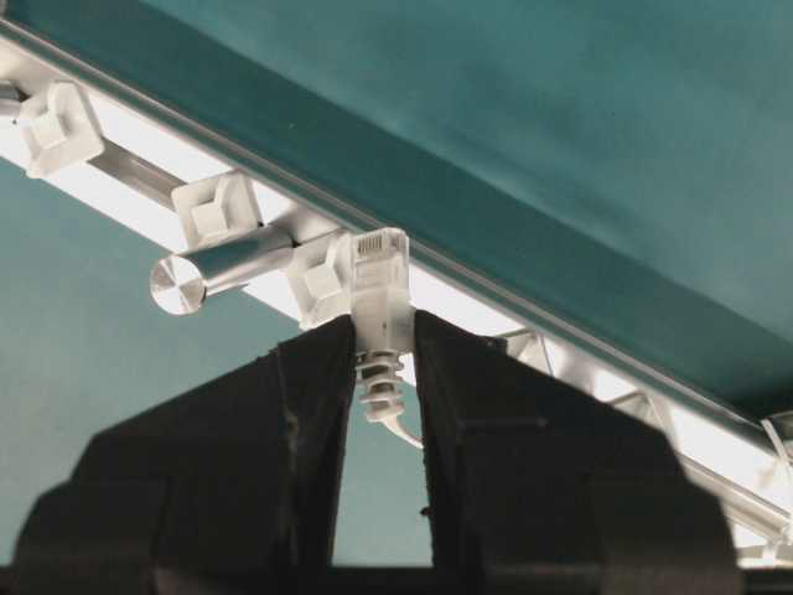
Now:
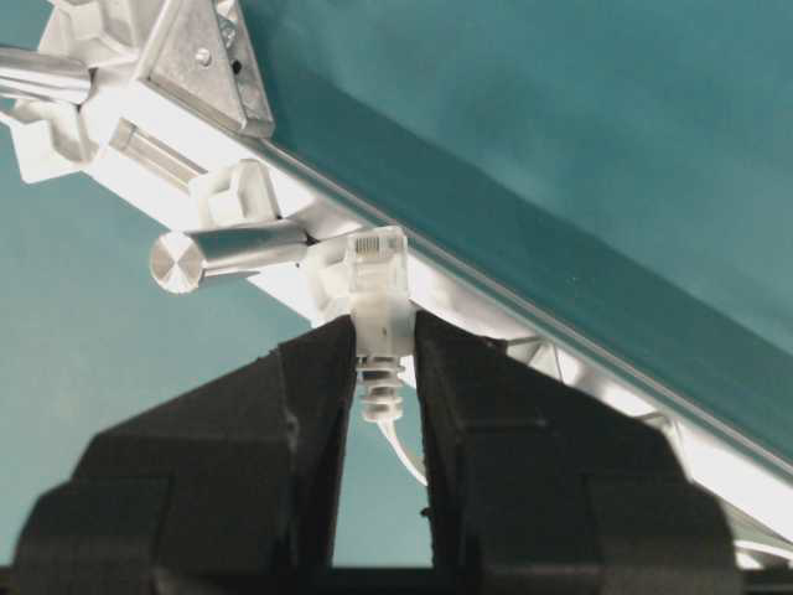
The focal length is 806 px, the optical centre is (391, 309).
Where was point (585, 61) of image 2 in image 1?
out of view
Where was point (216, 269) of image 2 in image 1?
moved
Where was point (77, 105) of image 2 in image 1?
out of view
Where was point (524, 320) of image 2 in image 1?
[220, 157]
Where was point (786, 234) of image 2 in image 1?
[462, 73]
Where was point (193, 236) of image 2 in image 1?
moved
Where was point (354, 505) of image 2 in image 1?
[131, 360]
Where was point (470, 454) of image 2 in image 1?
on the gripper
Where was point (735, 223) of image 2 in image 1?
[420, 66]
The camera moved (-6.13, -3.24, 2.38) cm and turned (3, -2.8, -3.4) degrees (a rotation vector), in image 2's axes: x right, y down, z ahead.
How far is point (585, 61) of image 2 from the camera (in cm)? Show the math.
Same point in image 1: out of view, so can't triangulate
Estimated depth ≈ 20.1 cm
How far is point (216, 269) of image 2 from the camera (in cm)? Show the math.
Same point in image 1: it moved, so can't triangulate
Estimated depth ≈ 15.2 cm
